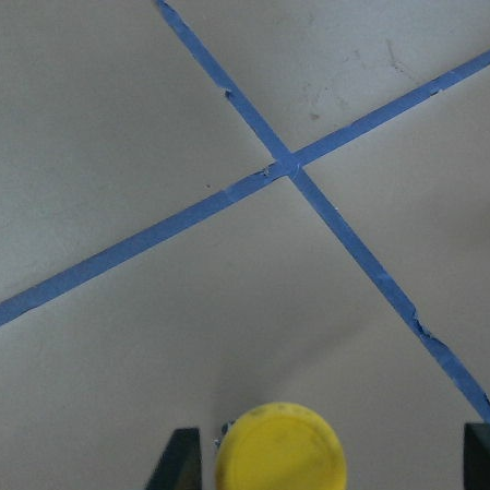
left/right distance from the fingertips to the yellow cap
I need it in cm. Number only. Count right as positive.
-1.5
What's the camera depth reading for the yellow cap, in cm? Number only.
15.4
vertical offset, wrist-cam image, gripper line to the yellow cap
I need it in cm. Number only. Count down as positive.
+0.3
